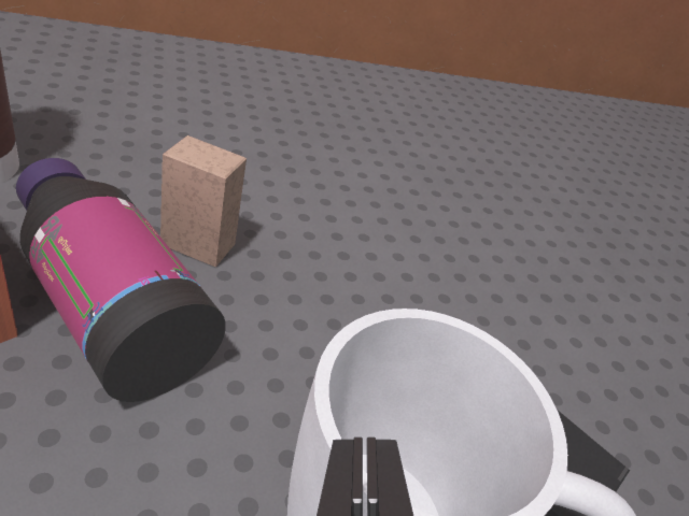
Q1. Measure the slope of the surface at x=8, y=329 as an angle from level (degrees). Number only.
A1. 90

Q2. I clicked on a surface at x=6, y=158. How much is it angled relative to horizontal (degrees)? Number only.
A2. 90

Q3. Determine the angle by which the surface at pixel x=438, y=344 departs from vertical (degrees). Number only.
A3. 1

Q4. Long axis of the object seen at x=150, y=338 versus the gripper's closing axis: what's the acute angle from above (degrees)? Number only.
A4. 48

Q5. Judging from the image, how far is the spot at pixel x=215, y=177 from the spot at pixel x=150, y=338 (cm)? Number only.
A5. 8.6

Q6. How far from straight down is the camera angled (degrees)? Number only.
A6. 51

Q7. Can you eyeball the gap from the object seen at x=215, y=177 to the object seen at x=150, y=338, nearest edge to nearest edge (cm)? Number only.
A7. 1.4

